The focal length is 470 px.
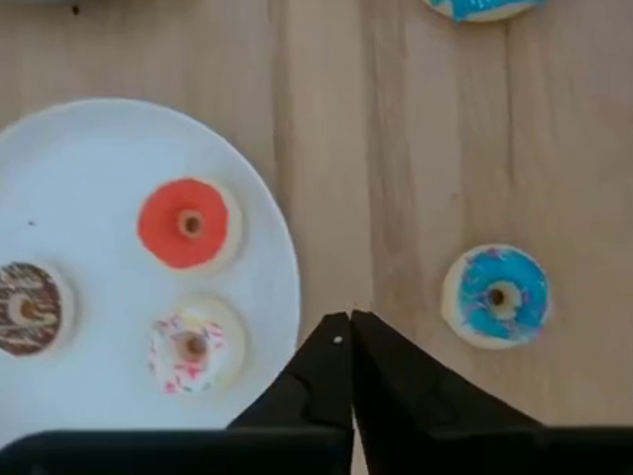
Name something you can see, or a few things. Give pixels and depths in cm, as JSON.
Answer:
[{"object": "white plate", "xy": [107, 266], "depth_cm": 25.0}, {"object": "tiny blue donut", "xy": [497, 295], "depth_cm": 22.6}]

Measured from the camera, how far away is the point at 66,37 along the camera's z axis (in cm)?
25.8

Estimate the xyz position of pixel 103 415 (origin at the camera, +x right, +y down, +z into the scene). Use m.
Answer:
(-0.112, 0.094, 0.242)

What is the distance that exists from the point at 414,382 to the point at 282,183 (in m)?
0.19

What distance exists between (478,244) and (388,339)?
6.72 inches

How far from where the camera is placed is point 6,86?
259mm

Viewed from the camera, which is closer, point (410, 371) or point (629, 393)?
point (410, 371)

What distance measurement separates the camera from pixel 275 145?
0.823 ft

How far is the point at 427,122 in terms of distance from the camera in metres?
0.25

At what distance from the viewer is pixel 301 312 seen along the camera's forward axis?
0.25 meters

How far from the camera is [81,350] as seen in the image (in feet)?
0.81

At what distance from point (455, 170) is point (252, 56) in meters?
0.12

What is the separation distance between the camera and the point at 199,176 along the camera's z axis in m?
0.24

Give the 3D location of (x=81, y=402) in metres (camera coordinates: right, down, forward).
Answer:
(-0.125, 0.088, 0.244)

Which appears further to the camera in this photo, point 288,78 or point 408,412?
point 288,78

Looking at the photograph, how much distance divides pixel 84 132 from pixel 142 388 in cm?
13.7

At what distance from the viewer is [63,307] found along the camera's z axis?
0.777ft
